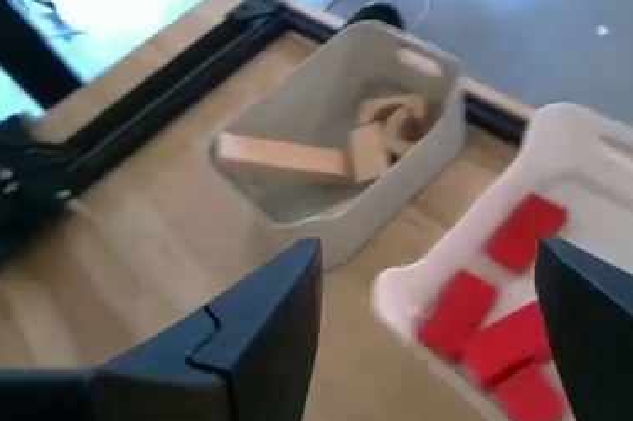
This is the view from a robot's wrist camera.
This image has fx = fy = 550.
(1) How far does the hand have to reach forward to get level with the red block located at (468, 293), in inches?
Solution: 9.2 inches along the approach axis.
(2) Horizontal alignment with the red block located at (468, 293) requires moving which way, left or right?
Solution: Looks like right.
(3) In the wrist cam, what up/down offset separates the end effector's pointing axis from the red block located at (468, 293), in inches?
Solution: 6.4 inches down in the tool frame.
